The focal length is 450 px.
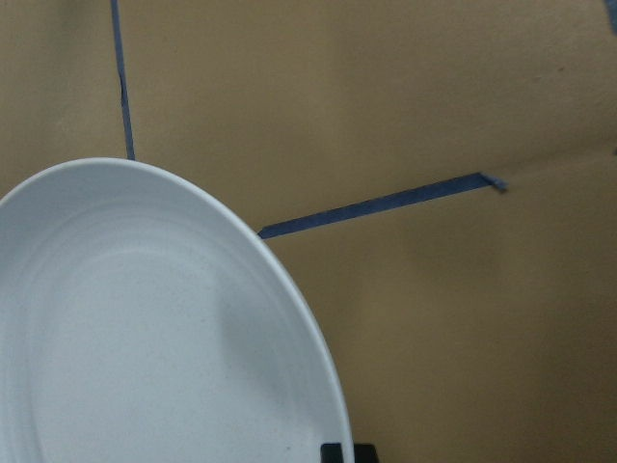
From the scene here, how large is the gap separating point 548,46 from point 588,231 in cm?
11.3

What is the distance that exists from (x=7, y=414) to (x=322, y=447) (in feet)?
0.536

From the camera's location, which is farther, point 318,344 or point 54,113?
point 54,113

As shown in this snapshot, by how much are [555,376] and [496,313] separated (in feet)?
0.154

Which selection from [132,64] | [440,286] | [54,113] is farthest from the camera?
[54,113]

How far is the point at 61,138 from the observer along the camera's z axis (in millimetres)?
499

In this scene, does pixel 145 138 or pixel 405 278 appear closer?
pixel 405 278

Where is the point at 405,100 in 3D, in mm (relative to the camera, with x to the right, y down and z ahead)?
(66, -89, 308)

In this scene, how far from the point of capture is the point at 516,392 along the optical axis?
0.881ft

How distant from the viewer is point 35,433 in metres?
0.215

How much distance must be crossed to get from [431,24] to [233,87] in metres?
0.169

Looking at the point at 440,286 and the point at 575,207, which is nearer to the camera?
the point at 575,207

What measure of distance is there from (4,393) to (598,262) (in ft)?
1.062

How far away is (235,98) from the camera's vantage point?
380mm

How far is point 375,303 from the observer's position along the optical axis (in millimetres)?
313

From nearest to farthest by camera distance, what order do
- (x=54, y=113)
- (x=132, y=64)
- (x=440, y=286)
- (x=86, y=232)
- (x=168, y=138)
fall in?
(x=86, y=232) < (x=440, y=286) < (x=168, y=138) < (x=132, y=64) < (x=54, y=113)

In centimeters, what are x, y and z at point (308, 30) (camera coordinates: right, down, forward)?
(-0.1, -15.6, 34.9)

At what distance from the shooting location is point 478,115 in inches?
11.21

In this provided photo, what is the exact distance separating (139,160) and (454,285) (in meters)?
0.316

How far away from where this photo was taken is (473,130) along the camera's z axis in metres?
0.286

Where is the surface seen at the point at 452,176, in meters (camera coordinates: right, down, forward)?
(0.093, -0.035, 0.291)

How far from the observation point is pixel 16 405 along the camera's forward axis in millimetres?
220

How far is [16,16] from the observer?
56.1 cm
